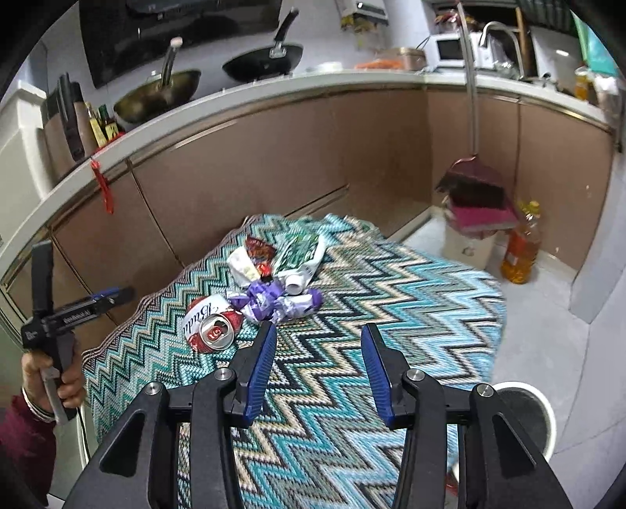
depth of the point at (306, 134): 24 inches
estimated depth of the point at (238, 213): 23 inches
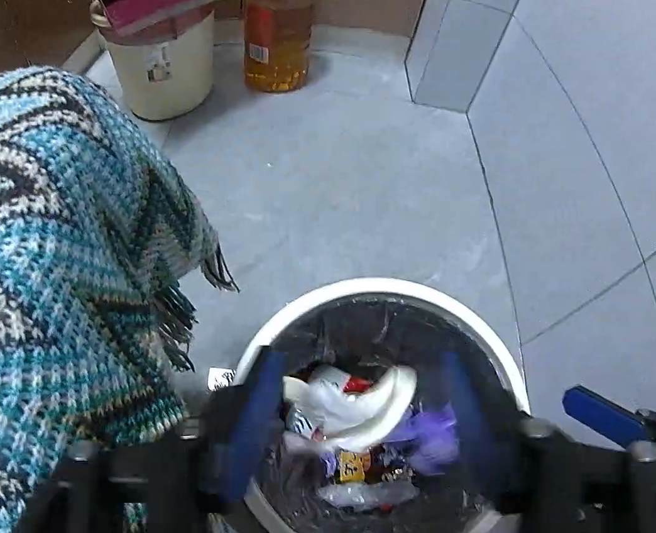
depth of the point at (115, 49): 23 inches
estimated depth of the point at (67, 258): 4 inches
